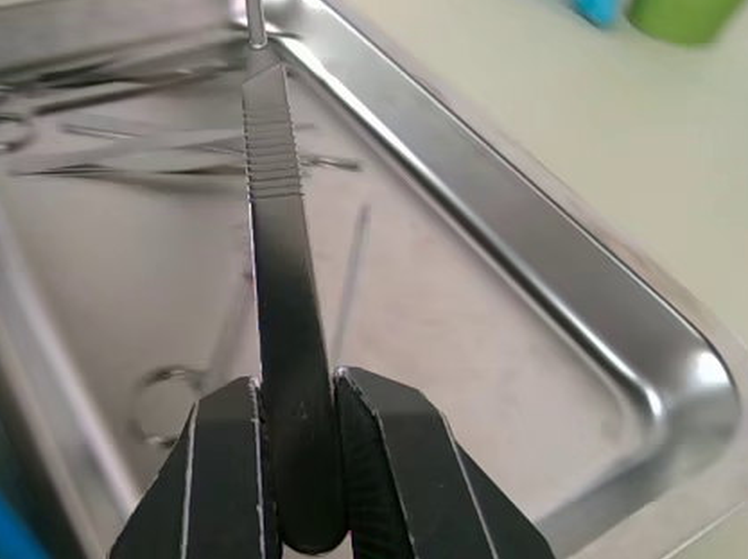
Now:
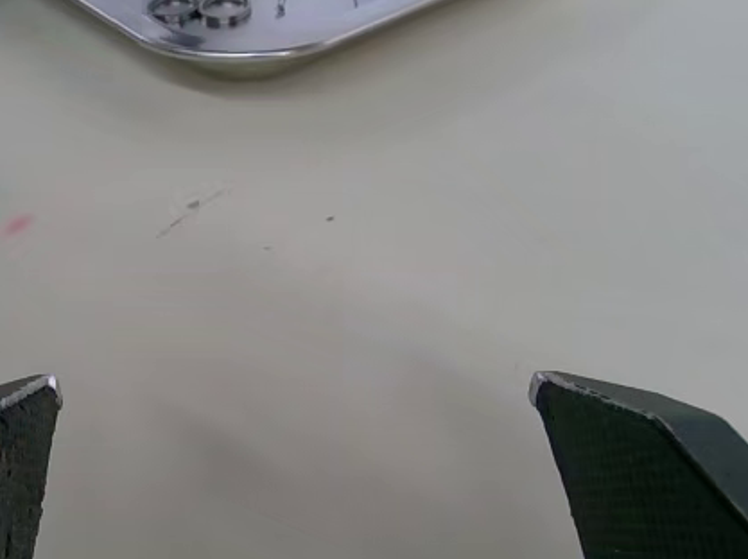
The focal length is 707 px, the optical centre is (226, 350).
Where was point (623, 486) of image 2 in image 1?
on the gripper
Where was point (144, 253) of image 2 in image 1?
out of view
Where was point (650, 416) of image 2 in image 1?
on the gripper
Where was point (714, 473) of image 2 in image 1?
on the gripper
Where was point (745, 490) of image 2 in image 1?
on the gripper
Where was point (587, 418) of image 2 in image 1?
on the gripper
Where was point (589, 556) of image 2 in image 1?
on the gripper
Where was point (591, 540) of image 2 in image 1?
on the gripper
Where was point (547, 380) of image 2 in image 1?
on the gripper
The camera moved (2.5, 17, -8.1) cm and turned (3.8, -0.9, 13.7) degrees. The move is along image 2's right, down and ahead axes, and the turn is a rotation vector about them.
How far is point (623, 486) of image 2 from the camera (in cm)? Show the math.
Match in image 1: it moves with the camera, so can't triangulate
Estimated depth ≈ 7.8 cm
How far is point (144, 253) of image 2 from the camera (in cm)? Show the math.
Match in image 1: out of view, so can't triangulate
Estimated depth ≈ 19.0 cm
